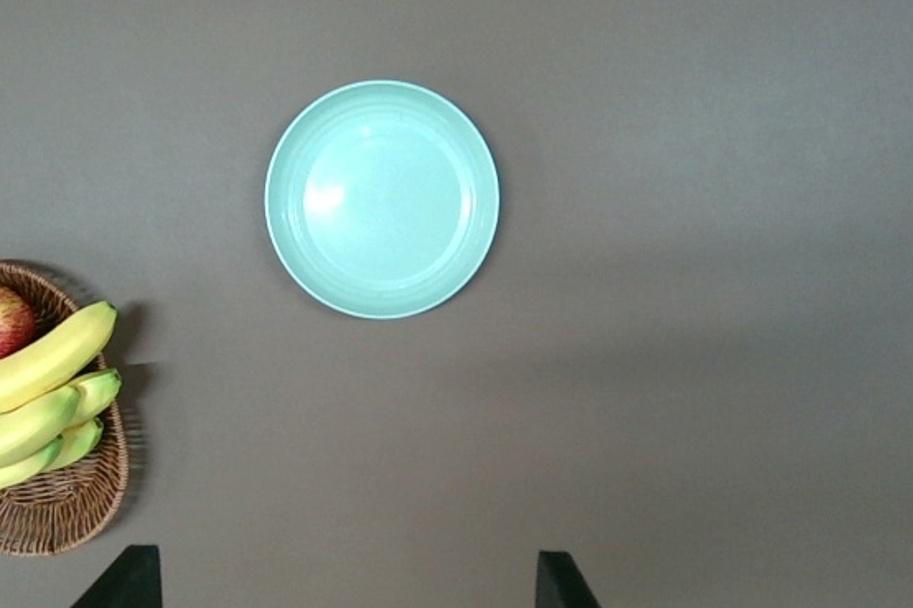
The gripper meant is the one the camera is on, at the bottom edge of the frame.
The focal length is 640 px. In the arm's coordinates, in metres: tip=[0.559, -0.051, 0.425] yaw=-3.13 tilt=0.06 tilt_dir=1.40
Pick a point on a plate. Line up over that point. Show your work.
Plate: at (383, 182)
Where the gripper would land: (385, 343)
Offset right in the image ≈ 0.002 m
Offset up in the image ≈ 0.144 m
Image right, in the arm's axes = (cos(yaw), sin(yaw)) = (cos(-3.13), sin(-3.13)) = (-1.000, -0.012)
Image up, in the arm's axes = (-sin(yaw), cos(yaw)) = (0.012, -1.000)
Move = offset right × image right + offset up × image up = 0.002 × (-1.000, -0.012) + 0.144 × (0.012, -1.000) = (0.000, -0.144) m
New position = tip + move = (0.559, -0.051) + (0.000, -0.144) = (0.559, -0.195) m
Length of the move = √(0.000² + (-0.144)²) = 0.144 m
Lined up before moving (within 0.02 m)? 0.144 ≥ 0.02, so no
